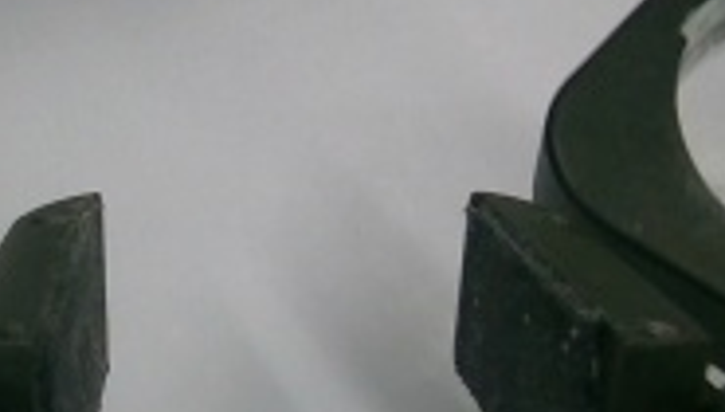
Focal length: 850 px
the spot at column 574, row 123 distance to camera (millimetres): 114
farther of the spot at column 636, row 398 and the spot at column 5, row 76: spot at column 5, row 76
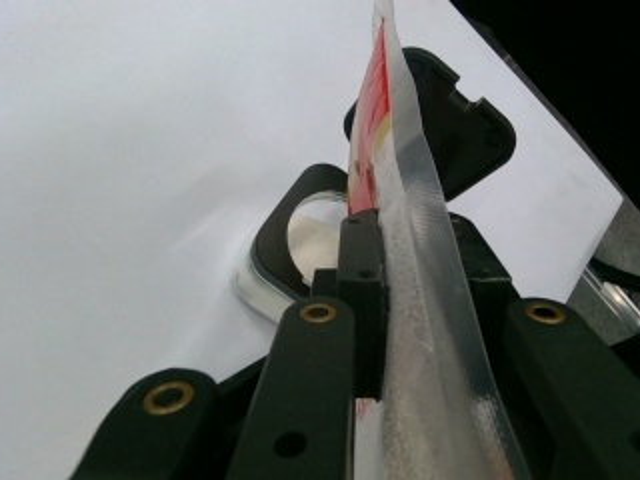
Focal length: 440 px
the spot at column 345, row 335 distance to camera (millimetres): 71
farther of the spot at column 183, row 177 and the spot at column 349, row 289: spot at column 183, row 177
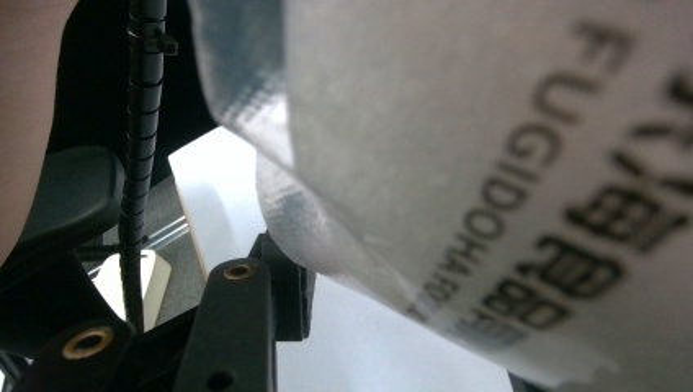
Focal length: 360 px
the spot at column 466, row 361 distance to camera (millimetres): 193
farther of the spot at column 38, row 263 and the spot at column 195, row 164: spot at column 195, row 164
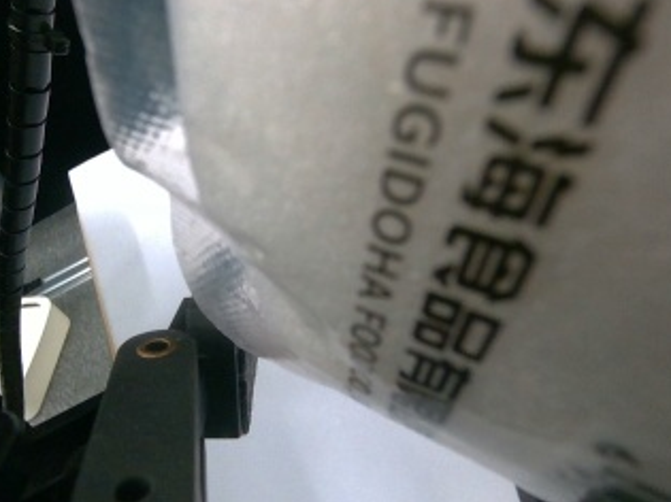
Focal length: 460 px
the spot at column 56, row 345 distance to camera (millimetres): 1058
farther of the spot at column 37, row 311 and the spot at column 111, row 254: spot at column 37, row 311
